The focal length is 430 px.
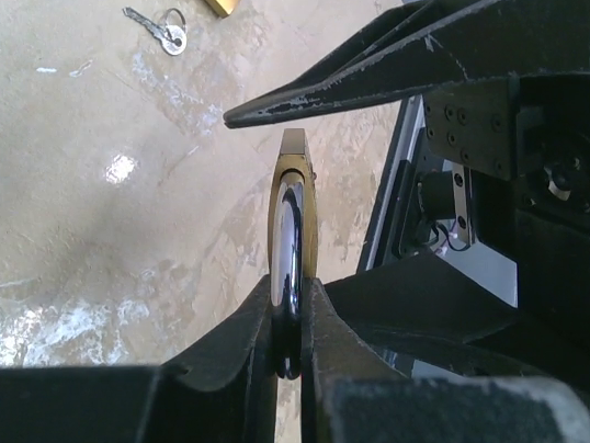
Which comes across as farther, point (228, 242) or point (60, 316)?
point (228, 242)

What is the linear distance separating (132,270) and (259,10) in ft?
0.788

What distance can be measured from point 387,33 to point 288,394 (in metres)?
0.307

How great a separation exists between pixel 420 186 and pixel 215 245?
1.033 ft

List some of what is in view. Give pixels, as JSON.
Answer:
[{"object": "ring", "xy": [184, 16]}]

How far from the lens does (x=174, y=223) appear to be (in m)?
0.290

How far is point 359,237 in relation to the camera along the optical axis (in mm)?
460

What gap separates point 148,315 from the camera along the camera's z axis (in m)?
0.273

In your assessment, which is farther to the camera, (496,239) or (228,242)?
(228,242)

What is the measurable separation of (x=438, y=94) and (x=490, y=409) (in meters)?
0.150

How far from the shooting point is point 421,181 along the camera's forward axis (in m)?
0.538

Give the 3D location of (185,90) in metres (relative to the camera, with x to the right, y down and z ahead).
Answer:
(-0.076, -0.092, 0.301)

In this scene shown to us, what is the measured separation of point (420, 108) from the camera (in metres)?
0.591

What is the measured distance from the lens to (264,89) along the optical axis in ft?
1.187

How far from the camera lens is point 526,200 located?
0.471 ft

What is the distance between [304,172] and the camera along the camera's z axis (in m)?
0.138

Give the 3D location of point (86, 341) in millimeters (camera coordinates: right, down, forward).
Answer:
(-116, 67, 244)
